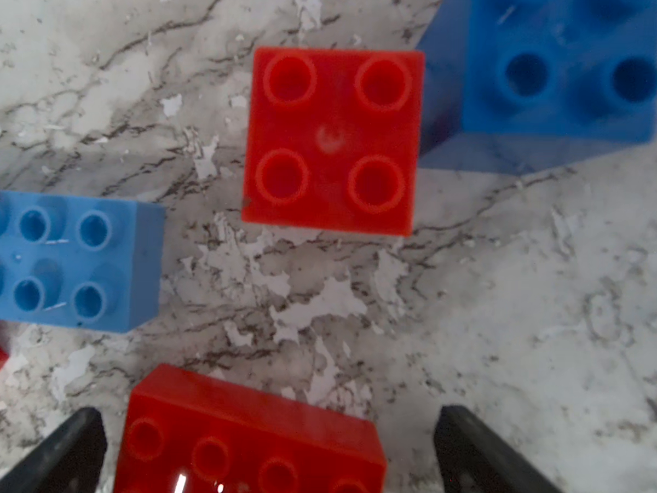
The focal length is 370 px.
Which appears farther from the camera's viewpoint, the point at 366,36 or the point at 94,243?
the point at 366,36

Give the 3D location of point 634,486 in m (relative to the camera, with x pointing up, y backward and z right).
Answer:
(-0.057, -0.115, 0.077)

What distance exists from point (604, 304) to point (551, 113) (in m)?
0.063

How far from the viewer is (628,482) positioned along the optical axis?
4.52 inches

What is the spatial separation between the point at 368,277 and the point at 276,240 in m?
0.028

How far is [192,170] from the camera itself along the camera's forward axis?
0.340ft

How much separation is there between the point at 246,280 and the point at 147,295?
0.028 meters

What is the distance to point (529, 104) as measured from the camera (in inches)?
2.68

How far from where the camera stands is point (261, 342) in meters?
0.107

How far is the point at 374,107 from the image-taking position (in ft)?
0.214

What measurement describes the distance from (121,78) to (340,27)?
67mm

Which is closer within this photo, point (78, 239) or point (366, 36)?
point (78, 239)

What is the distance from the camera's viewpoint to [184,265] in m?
0.105

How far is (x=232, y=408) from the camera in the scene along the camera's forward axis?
3.59 inches

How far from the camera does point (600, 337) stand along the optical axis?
0.371 ft

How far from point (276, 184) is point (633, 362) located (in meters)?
0.106

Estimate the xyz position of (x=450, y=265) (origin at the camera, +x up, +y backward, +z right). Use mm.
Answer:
(-5, -110, 32)

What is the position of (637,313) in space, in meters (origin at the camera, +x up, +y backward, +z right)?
(-0.016, -0.113, 0.078)

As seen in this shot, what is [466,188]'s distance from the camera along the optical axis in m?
0.109

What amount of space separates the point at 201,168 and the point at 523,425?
0.361 ft

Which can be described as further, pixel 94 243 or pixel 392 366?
pixel 392 366
